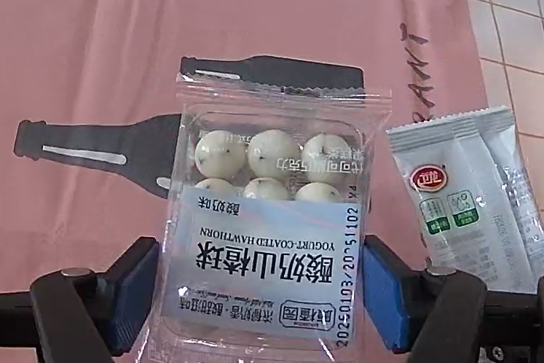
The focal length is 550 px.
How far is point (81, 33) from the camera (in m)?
0.273
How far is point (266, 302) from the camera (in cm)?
13.8
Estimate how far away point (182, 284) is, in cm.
14.0
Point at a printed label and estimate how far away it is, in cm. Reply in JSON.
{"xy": [258, 265], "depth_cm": 14.1}
